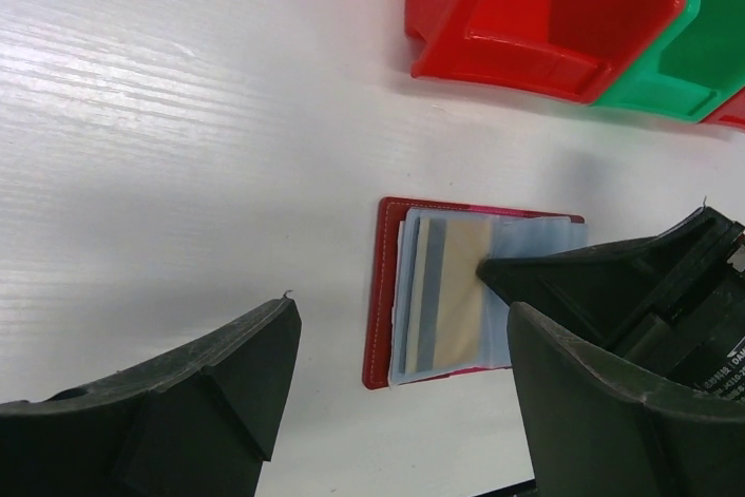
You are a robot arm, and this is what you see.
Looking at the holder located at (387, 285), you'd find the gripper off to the right in this shot.
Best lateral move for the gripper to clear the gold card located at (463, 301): left.
